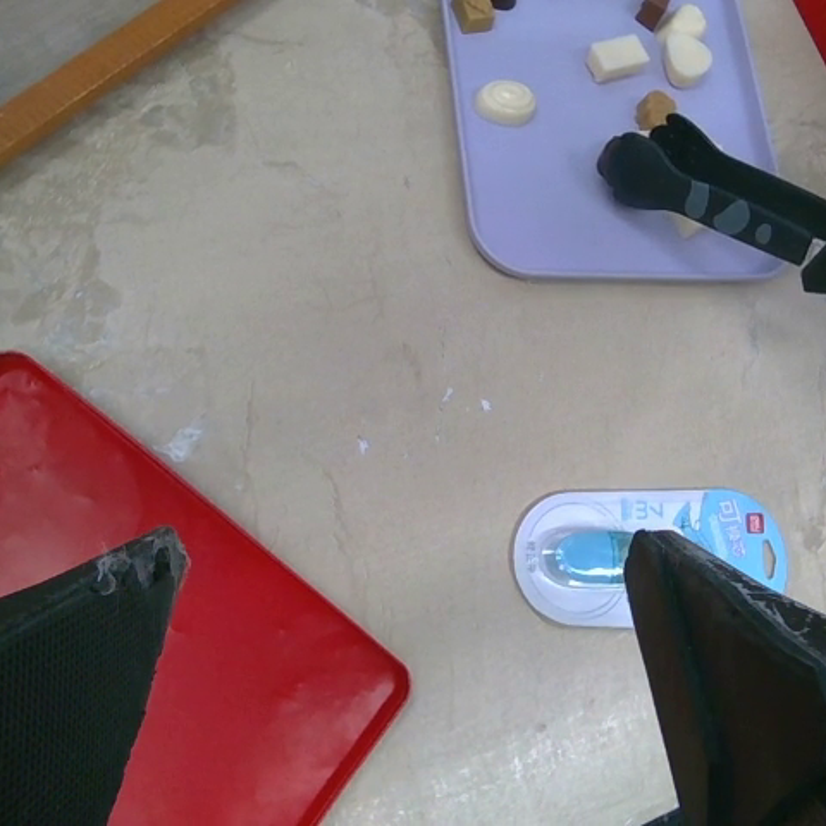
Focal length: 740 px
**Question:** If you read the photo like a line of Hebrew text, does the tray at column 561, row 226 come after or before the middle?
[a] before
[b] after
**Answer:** [a] before

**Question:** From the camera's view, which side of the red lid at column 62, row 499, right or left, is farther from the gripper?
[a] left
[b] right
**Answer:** [a] left

